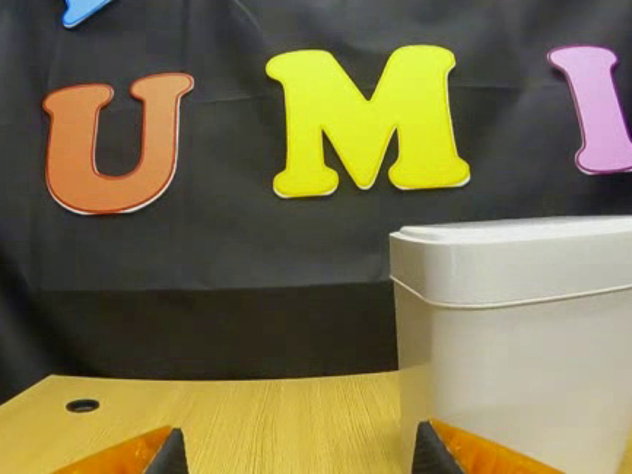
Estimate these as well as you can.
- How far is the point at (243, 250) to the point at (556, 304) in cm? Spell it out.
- Fifty-five centimetres.
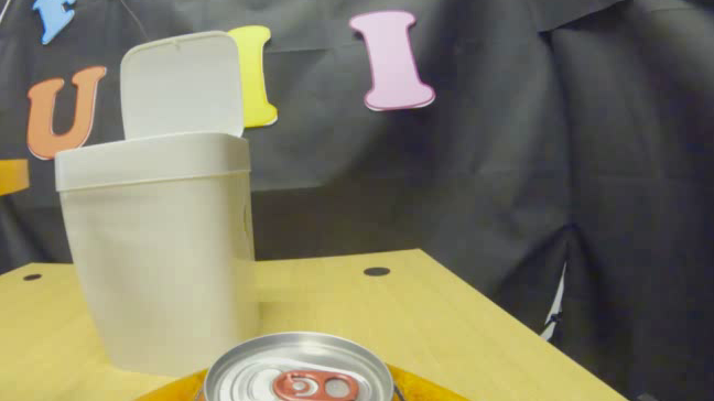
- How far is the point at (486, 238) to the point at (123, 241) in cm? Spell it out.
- Seventy-seven centimetres.
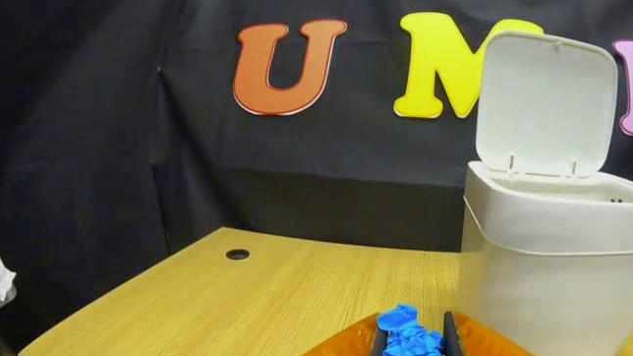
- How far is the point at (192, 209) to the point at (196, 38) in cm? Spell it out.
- Fifty-three centimetres.
